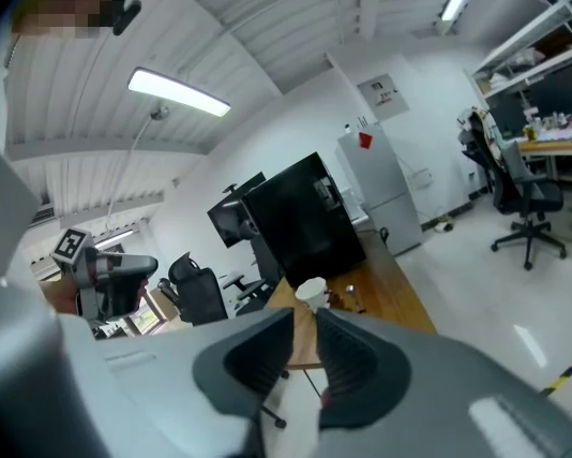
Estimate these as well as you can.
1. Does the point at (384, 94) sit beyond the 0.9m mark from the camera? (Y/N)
Y
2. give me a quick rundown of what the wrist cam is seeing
Tilted wide-angle view of a white-walled lab or workshop, with dark gripper fingers in the foreground. Ahead is a wooden table with a white cup and a big black screen, and a tall fridge-like cabinet stands behind it. Office chairs sit on both sides, and a handheld device with a square black-and-white marker is at the left.
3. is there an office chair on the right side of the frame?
Yes, there's a dark office chair on wheels at the right.
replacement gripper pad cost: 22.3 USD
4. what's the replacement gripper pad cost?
The replacement gripper pad costs 22.3 USD.
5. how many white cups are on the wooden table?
There is one white cup on the wooden table.
